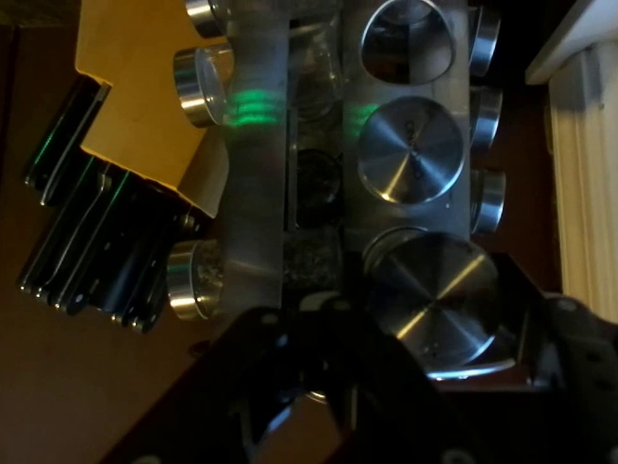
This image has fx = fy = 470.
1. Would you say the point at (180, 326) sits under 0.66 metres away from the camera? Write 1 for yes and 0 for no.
1
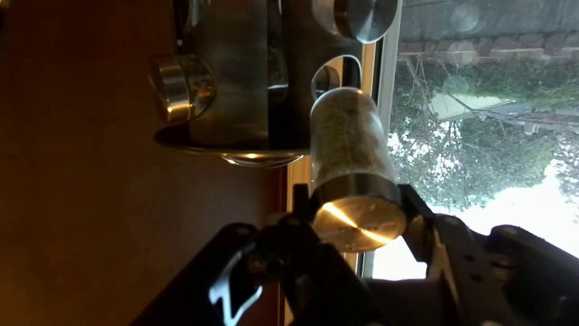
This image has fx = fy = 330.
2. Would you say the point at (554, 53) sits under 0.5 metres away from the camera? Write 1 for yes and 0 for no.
0
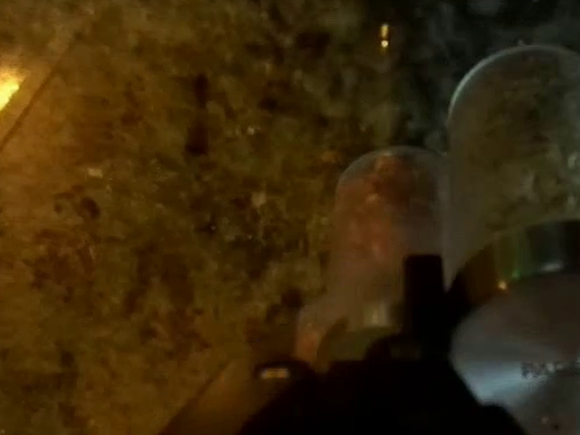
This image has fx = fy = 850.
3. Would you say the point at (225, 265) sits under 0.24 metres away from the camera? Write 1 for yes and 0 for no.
0
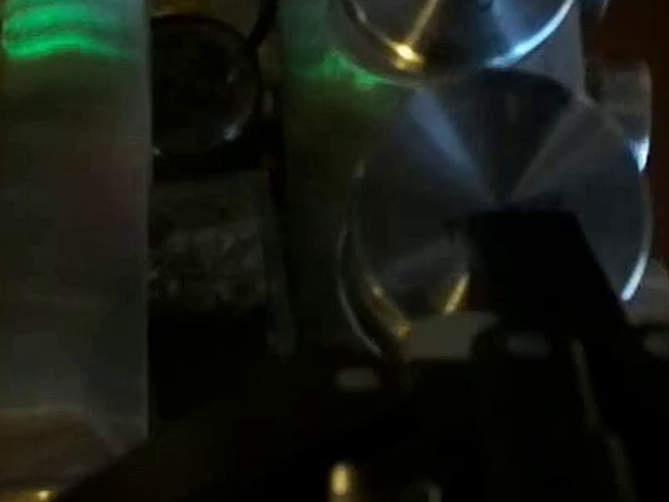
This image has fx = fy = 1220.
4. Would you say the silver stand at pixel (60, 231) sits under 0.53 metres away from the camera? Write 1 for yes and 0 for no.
1
